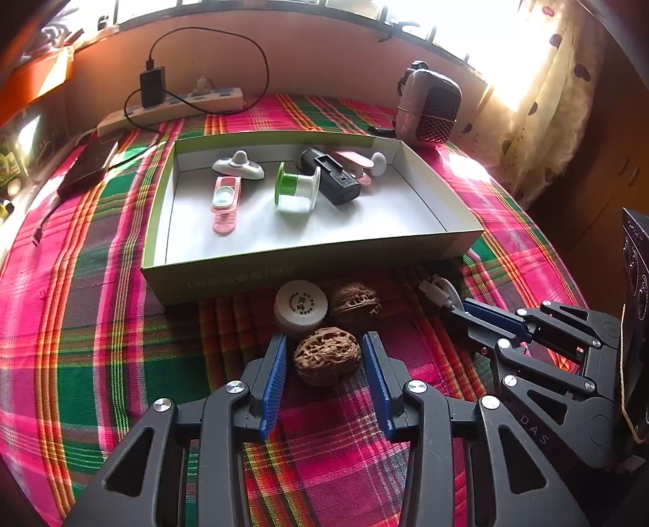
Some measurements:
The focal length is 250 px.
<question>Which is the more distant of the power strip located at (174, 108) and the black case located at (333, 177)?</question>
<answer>the power strip</answer>
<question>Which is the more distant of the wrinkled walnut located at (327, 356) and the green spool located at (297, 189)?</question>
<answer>the green spool</answer>
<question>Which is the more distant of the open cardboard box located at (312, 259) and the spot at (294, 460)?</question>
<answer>the open cardboard box located at (312, 259)</answer>
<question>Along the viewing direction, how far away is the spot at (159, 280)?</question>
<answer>10.4 centimetres</answer>
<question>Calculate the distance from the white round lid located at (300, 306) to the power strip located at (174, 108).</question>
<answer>37.3 centimetres</answer>
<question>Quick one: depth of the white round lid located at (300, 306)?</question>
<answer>12.2 centimetres</answer>
